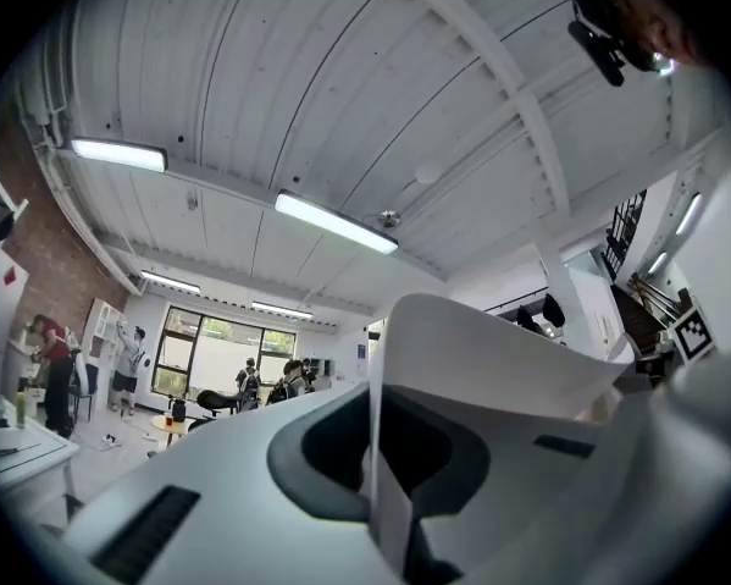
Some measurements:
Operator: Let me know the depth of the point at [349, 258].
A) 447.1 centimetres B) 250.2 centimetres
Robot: B)
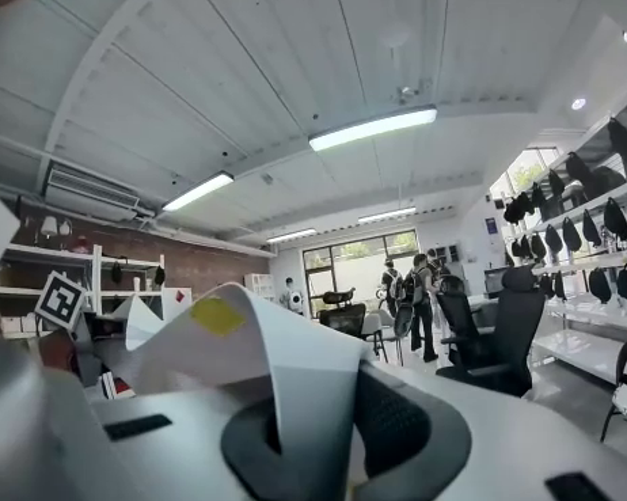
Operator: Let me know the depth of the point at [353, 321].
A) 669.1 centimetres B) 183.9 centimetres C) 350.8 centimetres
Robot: B)
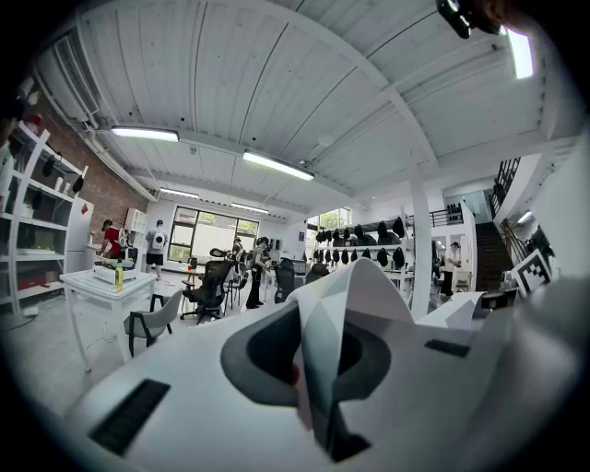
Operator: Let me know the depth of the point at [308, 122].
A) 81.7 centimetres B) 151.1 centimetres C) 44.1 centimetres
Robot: B)
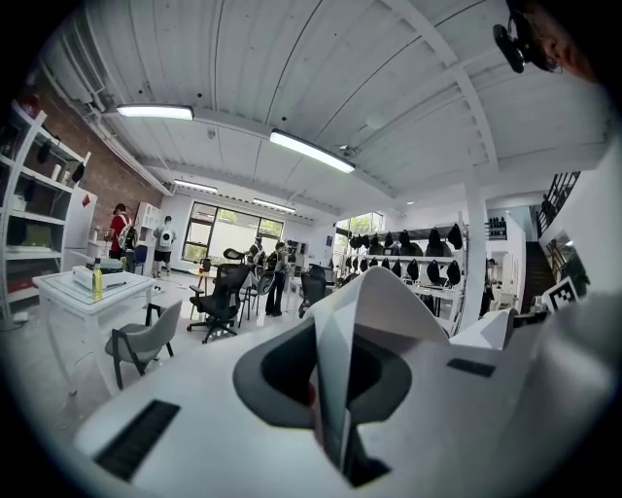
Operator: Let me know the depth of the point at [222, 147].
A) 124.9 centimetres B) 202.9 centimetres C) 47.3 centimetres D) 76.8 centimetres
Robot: B)
